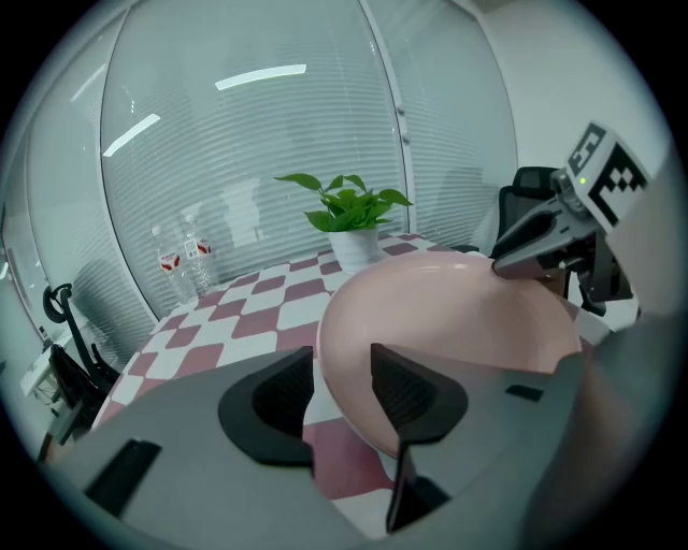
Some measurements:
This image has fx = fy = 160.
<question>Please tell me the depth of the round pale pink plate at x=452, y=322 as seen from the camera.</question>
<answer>About 13.9 centimetres.</answer>
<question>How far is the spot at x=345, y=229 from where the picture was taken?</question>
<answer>About 28.1 centimetres.</answer>
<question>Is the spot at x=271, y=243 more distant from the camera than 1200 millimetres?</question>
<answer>Nope.</answer>
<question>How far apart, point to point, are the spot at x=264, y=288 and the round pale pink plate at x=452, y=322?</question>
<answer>About 36.2 centimetres.</answer>
